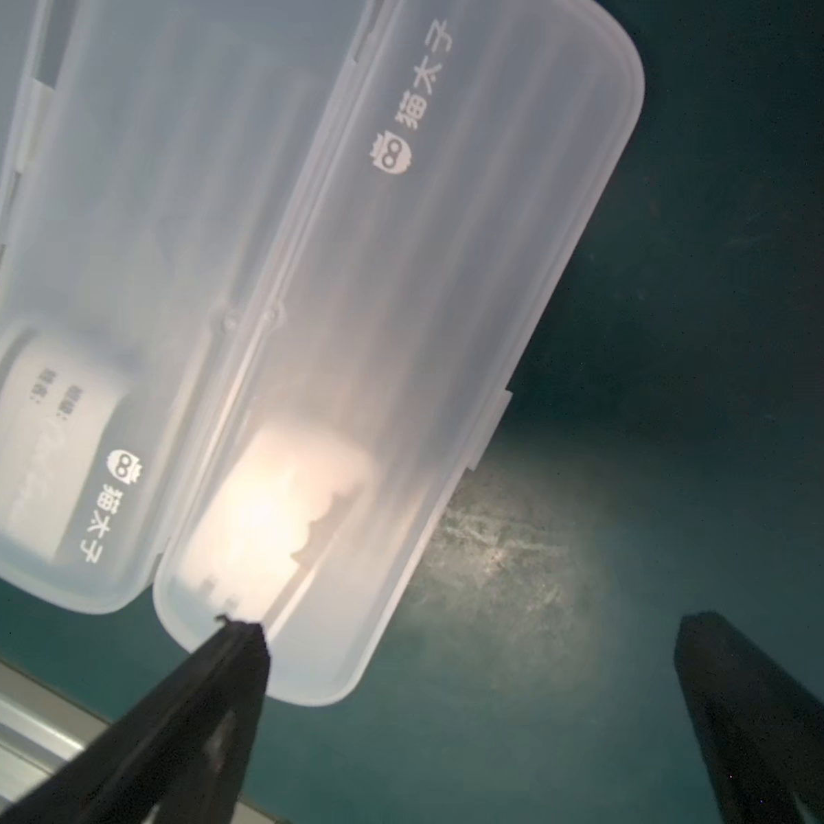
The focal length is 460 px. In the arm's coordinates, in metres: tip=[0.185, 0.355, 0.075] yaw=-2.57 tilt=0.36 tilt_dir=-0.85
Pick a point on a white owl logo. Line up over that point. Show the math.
White owl logo: pixel (391, 153)
Where the gripper would land: (474, 534)
Gap right in the picture ≈ -0.026 m
Gap up in the picture ≈ 0.113 m
Picture right, in the arm's axes = (cos(yaw), sin(yaw)) = (cos(-2.57), sin(-2.57)) = (-0.841, -0.541)
Picture up, in the arm's axes = (-sin(yaw), cos(yaw)) = (0.541, -0.841)
Move = gap right × picture right + gap up × picture up = -0.026 × (-0.841, -0.541) + 0.113 × (0.541, -0.841) = (0.083, -0.081) m
Target = tip + move = (0.185, 0.355) + (0.083, -0.081) = (0.268, 0.274) m
Length of the move = √(0.083² + (-0.081)²) = 0.116 m
Lined up before moving (within 0.02 m)? 0.116 ≥ 0.02, so no
